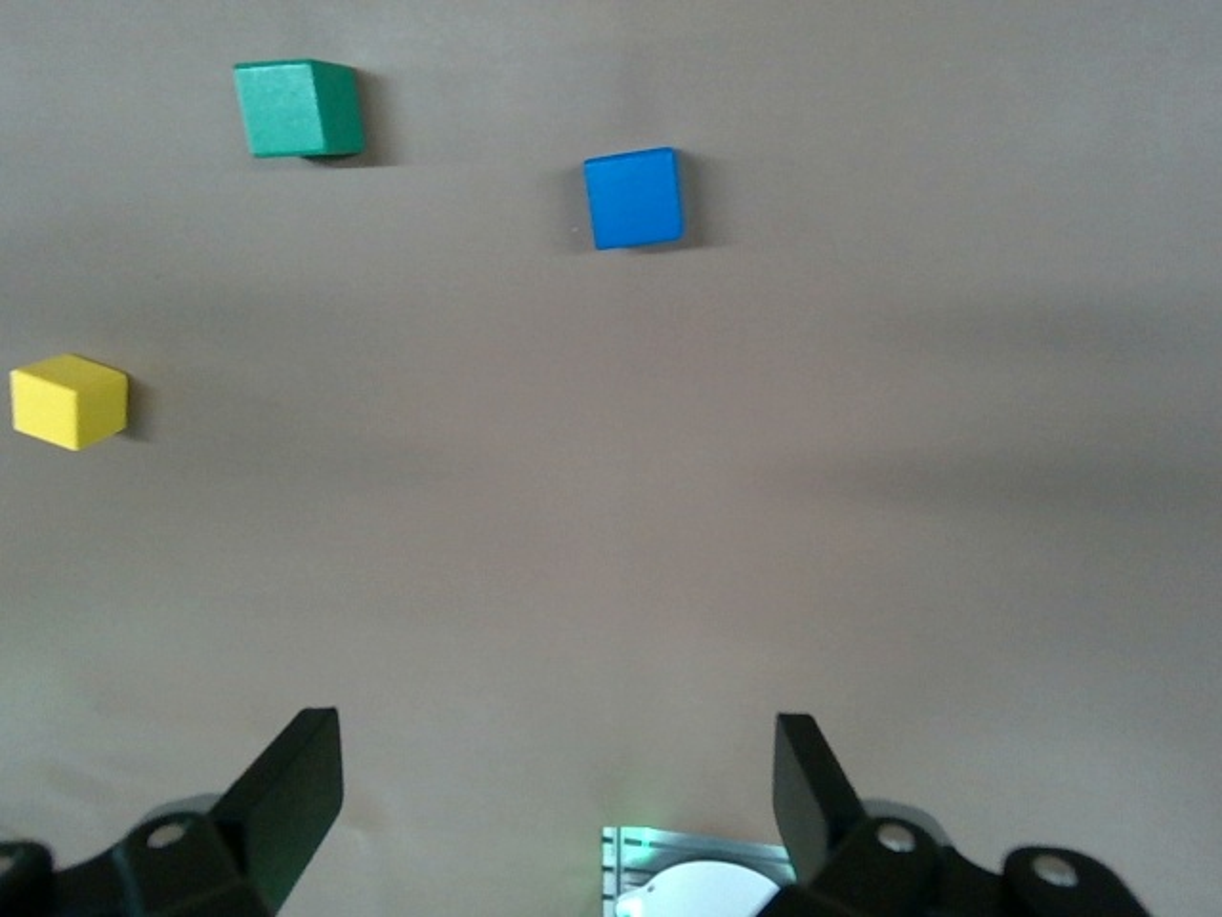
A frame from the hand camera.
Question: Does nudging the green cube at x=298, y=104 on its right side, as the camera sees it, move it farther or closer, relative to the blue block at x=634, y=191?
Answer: farther

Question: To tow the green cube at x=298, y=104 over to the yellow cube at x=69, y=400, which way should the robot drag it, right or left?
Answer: left

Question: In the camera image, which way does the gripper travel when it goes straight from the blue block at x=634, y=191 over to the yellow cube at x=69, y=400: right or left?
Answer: left

